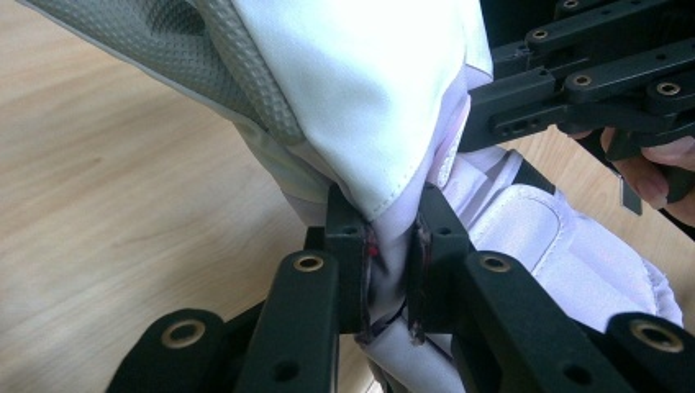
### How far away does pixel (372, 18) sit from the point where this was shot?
about 71 millimetres

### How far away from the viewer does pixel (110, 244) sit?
about 204 millimetres

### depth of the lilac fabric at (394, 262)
about 89 millimetres

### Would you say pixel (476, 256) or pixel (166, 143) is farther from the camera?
pixel (166, 143)

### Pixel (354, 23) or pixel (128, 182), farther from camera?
pixel (128, 182)

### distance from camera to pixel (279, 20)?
about 65 millimetres

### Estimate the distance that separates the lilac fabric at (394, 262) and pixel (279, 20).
about 60 millimetres

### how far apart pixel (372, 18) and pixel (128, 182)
about 213 millimetres

